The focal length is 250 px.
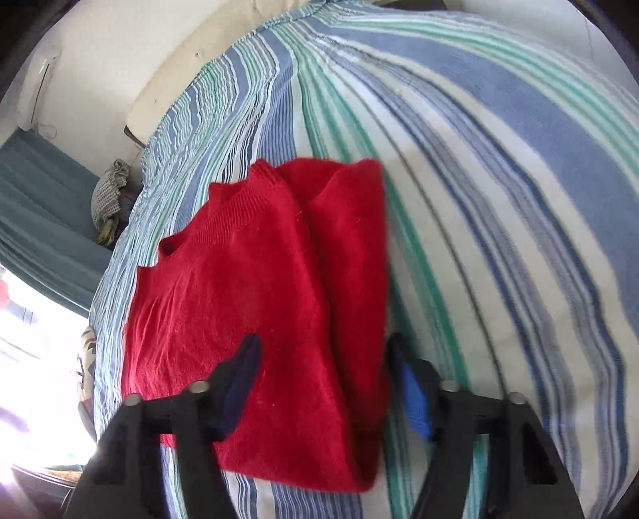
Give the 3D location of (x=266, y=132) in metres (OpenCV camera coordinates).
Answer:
(-0.070, -0.178, 0.265)

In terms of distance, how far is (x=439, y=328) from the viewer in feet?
0.315

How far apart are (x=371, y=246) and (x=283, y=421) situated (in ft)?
0.316

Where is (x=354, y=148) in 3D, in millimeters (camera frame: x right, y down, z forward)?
(23, -92, 161)

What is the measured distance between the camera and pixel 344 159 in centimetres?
16.3

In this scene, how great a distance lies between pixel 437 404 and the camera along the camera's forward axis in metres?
0.063

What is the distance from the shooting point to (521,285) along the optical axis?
79 mm

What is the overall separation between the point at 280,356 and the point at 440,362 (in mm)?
77

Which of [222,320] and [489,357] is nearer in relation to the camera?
[489,357]

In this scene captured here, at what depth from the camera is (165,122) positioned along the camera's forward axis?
105.5 cm

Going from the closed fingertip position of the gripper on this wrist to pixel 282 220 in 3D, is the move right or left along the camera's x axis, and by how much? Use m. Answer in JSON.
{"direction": "left", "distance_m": 0.027}

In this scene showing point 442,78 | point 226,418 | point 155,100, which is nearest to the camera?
point 226,418

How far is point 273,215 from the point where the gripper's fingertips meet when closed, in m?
0.090

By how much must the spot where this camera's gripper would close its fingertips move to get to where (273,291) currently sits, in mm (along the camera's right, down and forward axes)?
(-29, -27, 7)

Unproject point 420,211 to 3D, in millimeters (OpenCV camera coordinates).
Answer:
(51, -33, 118)

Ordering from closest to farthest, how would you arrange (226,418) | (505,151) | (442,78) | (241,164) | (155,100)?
(226,418)
(505,151)
(442,78)
(241,164)
(155,100)

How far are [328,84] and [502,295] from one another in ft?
0.972

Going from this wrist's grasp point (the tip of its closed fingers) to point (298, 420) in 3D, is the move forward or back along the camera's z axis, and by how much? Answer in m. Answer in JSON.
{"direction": "back", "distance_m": 0.027}

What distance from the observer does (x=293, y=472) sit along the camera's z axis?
0.092m

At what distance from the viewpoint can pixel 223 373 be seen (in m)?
0.079

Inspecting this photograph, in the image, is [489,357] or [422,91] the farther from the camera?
[422,91]

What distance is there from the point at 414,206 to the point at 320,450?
130mm

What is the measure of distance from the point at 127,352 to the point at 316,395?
12.28 inches

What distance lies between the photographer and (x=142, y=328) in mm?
238

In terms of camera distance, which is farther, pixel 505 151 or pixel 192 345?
pixel 192 345

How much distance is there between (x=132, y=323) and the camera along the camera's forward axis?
0.265 meters

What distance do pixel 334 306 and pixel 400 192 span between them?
74mm
